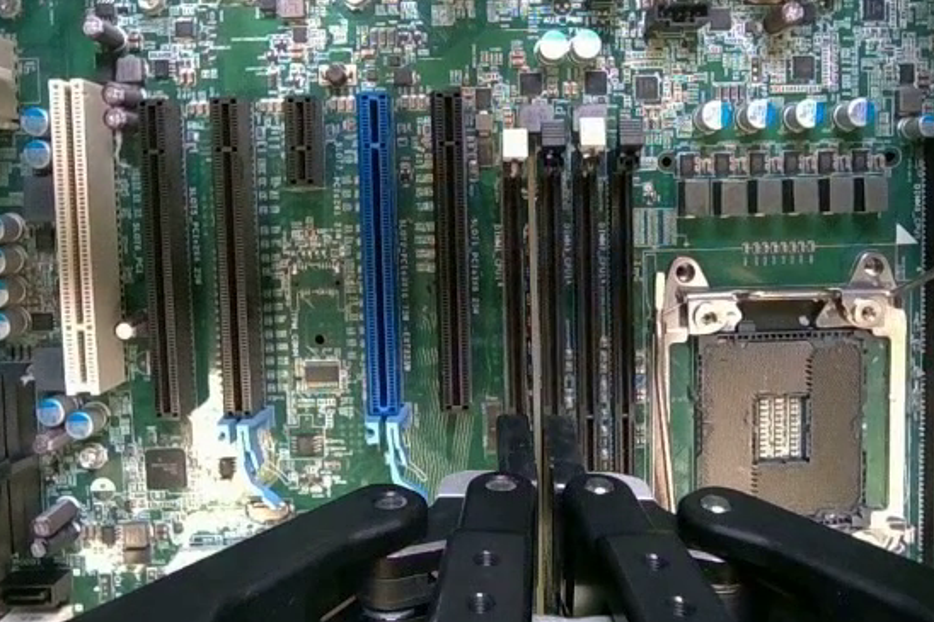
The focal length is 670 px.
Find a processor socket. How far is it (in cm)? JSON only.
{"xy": [781, 418], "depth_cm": 19.7}
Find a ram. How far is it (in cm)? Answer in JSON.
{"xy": [536, 341], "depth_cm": 18.9}
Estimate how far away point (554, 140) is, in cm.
17.4
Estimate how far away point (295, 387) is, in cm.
19.6
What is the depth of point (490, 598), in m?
0.08
